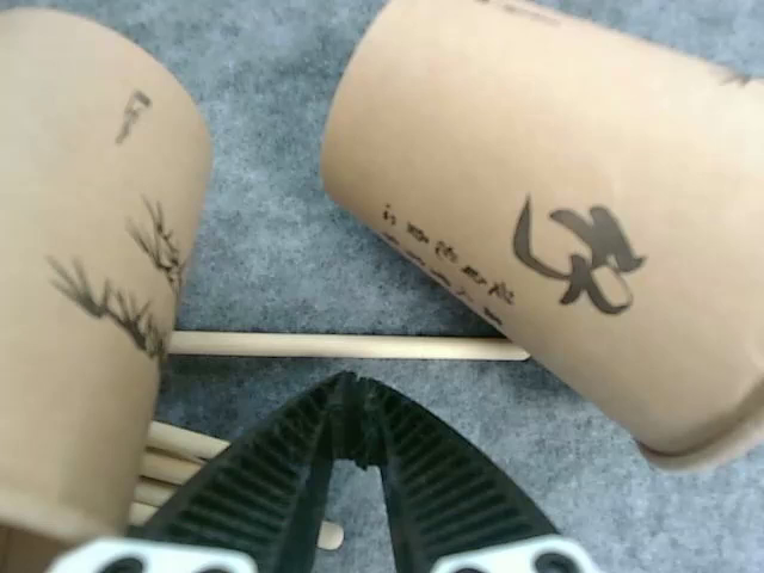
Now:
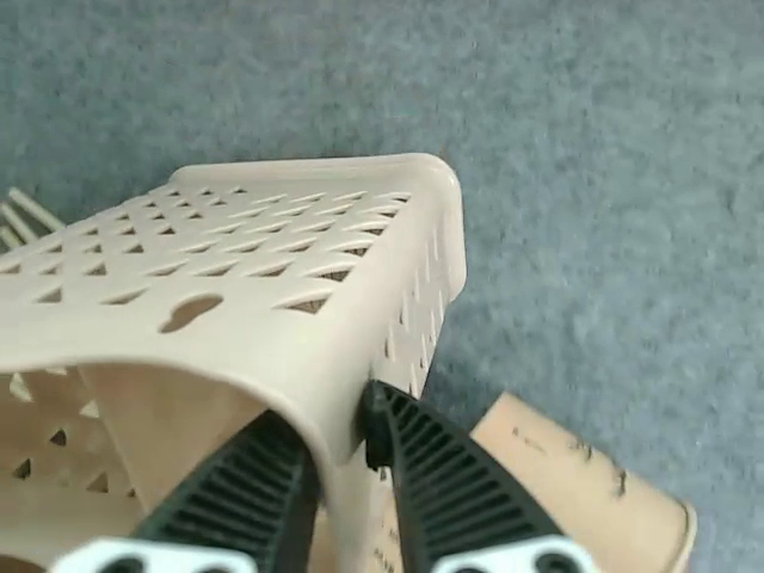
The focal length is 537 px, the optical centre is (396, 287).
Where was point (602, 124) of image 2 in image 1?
out of view
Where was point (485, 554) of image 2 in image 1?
on the gripper
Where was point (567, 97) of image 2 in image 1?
out of view
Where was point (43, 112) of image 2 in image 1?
out of view
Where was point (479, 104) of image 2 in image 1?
out of view
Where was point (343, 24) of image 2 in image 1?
out of view
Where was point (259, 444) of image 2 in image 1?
on the gripper
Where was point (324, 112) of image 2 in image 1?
out of view
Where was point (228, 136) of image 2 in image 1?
out of view
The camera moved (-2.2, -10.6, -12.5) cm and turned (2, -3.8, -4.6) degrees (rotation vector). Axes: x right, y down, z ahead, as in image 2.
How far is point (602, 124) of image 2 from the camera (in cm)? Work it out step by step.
Match in image 1: out of view, so can't triangulate
Depth ≈ 30.3 cm
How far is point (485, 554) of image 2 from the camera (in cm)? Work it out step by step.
Match in image 1: it moves with the camera, so can't triangulate
Depth ≈ 7.5 cm
